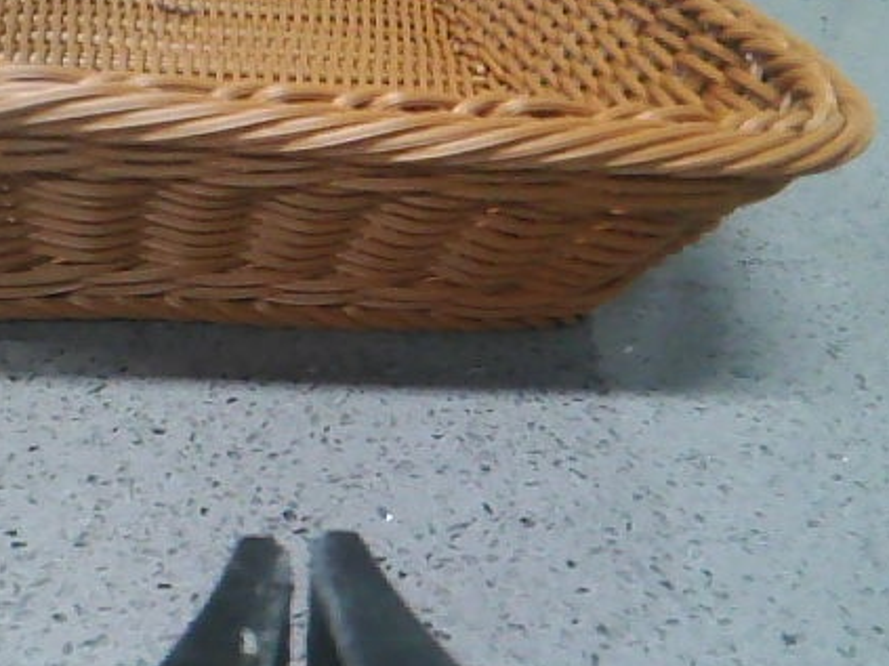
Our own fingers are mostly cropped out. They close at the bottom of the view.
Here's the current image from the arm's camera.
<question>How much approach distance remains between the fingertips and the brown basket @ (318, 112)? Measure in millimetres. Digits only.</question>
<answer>80</answer>
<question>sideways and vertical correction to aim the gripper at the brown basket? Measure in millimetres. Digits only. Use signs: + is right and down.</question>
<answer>5, -50</answer>
